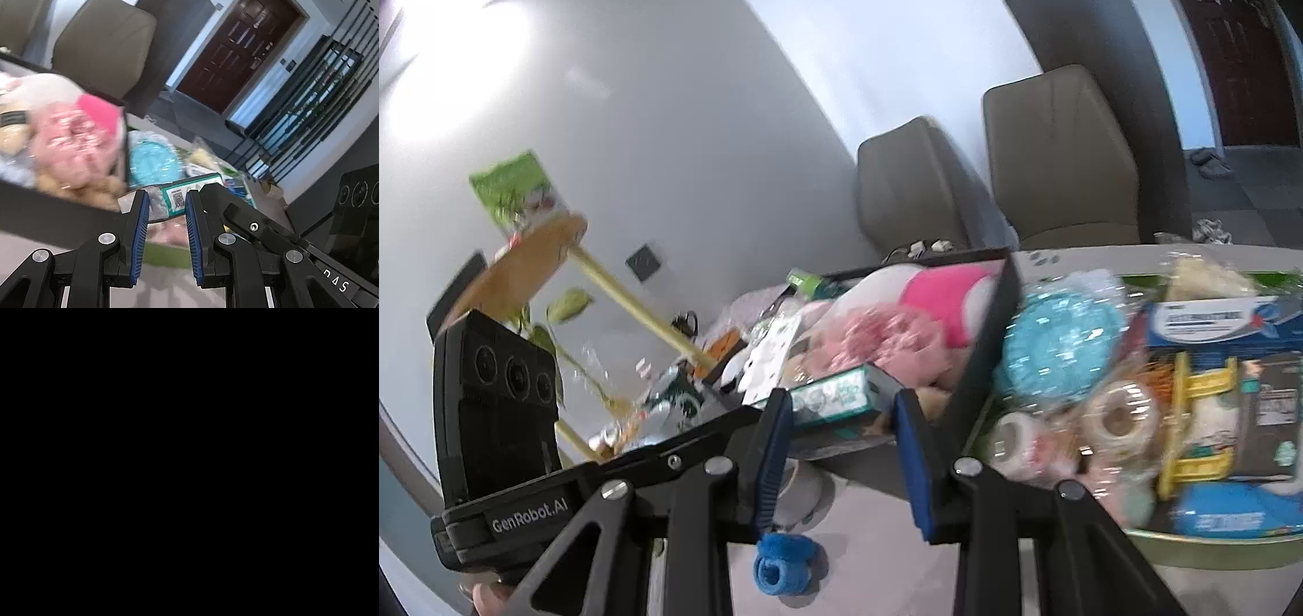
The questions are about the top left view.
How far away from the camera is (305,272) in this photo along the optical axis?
6.2cm

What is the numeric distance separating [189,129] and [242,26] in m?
1.560

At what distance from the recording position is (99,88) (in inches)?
41.18

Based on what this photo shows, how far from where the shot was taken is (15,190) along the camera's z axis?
146 mm

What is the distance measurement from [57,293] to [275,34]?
3360mm

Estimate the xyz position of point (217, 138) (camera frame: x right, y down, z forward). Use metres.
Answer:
(0.343, -0.188, 2.707)

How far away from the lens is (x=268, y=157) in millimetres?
2412

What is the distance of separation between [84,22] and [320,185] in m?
2.537

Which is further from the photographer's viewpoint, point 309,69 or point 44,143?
point 309,69

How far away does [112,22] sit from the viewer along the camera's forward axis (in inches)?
35.72

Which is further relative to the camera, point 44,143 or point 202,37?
point 202,37

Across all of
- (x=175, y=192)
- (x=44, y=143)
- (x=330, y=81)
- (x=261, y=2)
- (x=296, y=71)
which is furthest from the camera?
(x=296, y=71)

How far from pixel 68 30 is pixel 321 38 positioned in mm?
3255

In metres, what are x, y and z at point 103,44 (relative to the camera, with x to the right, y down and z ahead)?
(-0.409, -0.532, 0.938)

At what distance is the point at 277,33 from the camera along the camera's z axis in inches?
104.49

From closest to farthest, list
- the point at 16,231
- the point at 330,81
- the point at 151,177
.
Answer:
the point at 16,231 → the point at 151,177 → the point at 330,81

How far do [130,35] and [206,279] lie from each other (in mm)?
1132

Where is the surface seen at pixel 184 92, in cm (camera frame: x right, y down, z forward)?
(-5.8, -85.7, 303.7)

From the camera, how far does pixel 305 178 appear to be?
236.2 cm

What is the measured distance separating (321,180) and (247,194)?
222.7 centimetres

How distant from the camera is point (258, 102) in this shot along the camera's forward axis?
10.634ft

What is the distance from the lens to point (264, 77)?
2.983 meters

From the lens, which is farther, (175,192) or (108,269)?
(175,192)
